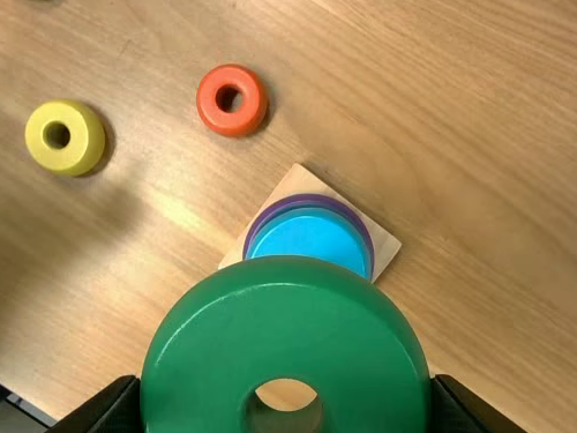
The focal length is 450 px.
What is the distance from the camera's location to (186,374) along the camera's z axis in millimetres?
80

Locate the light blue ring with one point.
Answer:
[308, 237]

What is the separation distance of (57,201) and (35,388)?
139mm

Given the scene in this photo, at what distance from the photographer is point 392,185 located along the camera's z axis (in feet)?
0.957

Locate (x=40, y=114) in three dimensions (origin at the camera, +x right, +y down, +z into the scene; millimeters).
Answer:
(-155, -64, 279)

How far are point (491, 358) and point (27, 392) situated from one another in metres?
0.330

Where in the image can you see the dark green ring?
(284, 328)

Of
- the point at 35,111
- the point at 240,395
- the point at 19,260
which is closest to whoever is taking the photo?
the point at 240,395

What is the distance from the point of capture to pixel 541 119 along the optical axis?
28.4 centimetres

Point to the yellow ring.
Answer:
(84,149)

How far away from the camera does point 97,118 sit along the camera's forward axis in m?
0.293

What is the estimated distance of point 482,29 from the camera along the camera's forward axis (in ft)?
0.922

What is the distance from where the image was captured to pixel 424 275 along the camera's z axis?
0.969ft

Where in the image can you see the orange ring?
(250, 109)

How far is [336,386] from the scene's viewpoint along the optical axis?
8.0 centimetres

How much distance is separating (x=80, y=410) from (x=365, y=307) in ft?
0.171

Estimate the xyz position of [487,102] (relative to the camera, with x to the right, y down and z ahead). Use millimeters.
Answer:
(125, -72, 284)

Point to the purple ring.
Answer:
(311, 198)

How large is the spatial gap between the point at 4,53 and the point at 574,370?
436mm

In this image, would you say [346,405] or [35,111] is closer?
[346,405]

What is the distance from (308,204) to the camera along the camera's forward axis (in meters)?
0.246

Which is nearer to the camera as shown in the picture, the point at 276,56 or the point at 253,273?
the point at 253,273
